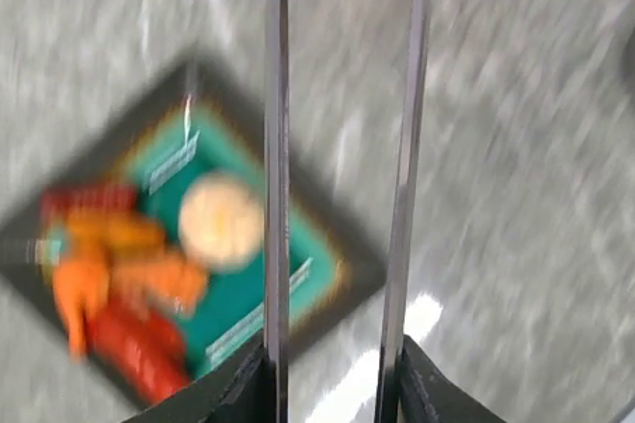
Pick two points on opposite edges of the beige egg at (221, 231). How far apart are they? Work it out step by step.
Actual size ≈ 6.4 cm
Opposite edges: (221, 173), (221, 269)
Apparent size = 269 − 173 = 96 px
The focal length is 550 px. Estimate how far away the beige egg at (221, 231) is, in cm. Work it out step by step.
Depth = focal length × actual size / apparent size = 550 × 6.4 / 96 = 36.7 cm
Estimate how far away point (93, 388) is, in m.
0.415
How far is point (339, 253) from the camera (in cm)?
38.9
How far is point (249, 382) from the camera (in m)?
0.105
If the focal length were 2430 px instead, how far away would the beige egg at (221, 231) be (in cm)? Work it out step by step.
Depth = focal length × actual size / apparent size = 2430 × 6.4 / 96 = 162.0 cm
